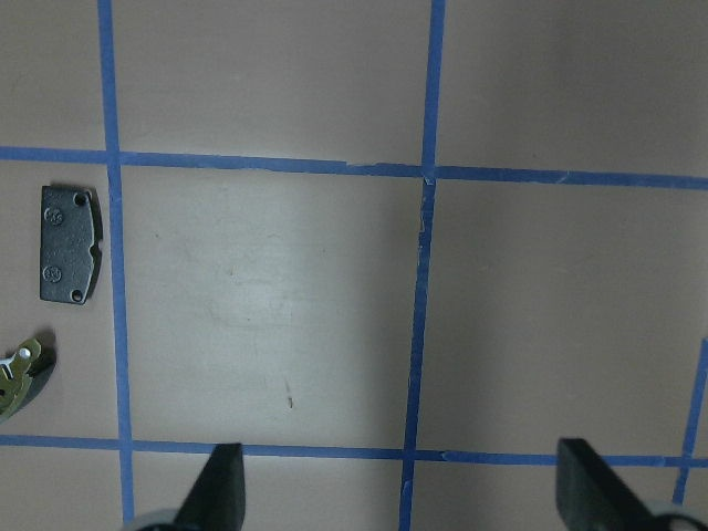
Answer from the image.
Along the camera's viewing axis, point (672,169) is 39 cm out.
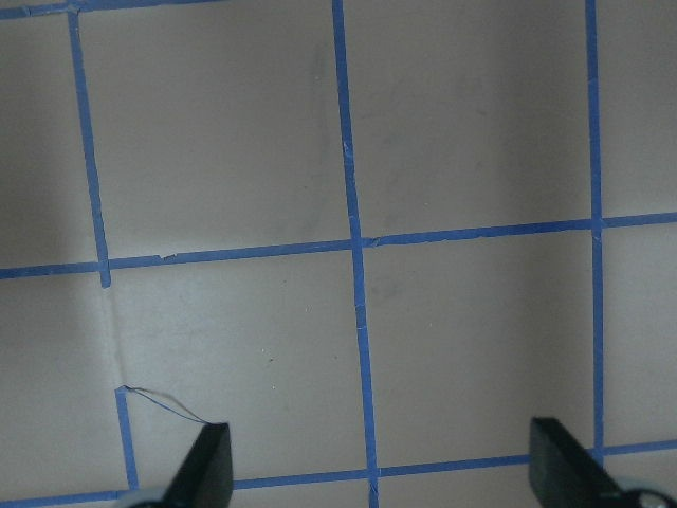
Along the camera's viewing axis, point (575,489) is 12 cm out.
